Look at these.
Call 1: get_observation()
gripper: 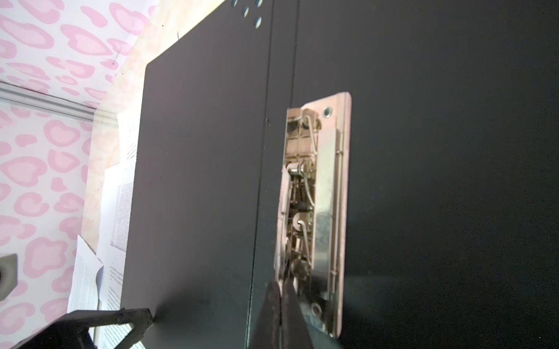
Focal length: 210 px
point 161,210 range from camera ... 21.1 cm
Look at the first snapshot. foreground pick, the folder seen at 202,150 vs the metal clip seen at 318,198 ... the metal clip
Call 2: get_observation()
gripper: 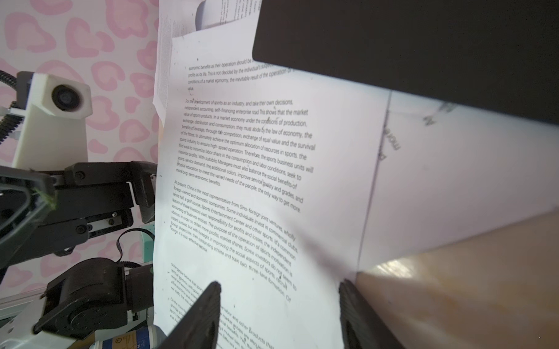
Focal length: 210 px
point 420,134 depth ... 7.0 cm
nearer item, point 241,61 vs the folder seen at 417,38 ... the folder seen at 417,38
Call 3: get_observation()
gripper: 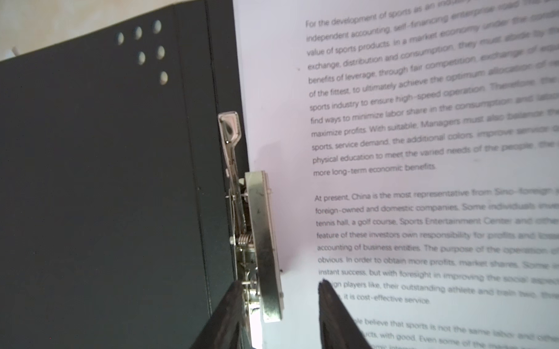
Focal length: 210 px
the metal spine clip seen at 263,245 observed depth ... 10.1 cm
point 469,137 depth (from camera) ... 10.0 cm
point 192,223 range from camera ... 13.3 cm
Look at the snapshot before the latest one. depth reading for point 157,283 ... 23.4 cm
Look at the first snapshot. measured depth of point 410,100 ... 8.0 cm
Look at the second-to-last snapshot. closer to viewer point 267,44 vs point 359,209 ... point 359,209
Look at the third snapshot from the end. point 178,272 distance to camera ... 17.8 cm
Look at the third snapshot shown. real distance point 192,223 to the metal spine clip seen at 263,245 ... 5.8 cm
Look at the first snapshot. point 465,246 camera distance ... 6.6 cm
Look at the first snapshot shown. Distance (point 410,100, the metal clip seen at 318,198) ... 5.2 cm
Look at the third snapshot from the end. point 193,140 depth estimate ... 18.4 cm
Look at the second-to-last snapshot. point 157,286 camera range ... 23.6 cm
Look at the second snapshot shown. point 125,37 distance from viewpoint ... 44.6 cm
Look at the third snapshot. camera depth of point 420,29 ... 10.2 cm
